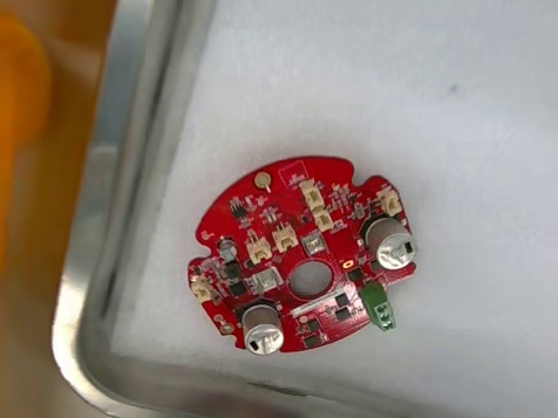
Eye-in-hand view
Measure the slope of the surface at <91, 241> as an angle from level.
About 3°.
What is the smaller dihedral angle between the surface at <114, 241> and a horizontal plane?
About 71°.
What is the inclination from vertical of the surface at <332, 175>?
About 82°.
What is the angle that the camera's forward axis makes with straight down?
About 18°.
